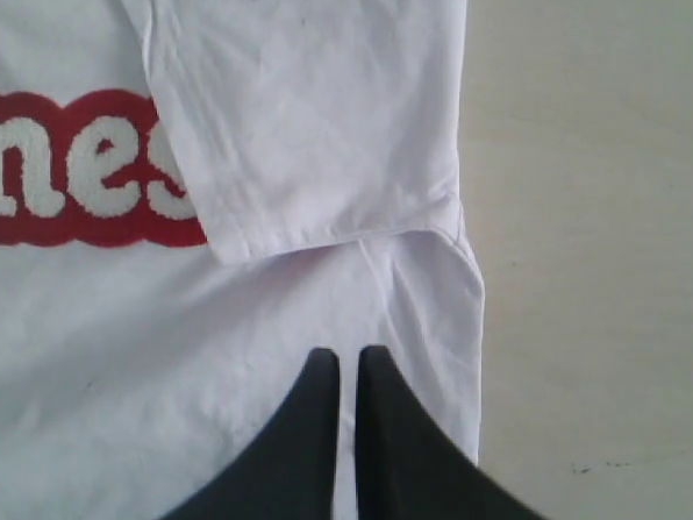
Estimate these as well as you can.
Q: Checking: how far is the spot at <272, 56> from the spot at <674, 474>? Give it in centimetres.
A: 24.8
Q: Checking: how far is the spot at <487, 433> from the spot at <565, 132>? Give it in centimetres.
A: 13.5
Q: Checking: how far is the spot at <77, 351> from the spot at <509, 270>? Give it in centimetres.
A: 19.6
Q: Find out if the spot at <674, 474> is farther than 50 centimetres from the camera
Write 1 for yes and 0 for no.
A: 0
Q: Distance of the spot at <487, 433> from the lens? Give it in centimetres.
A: 25.7
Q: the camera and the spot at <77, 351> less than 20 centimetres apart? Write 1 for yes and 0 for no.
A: 0
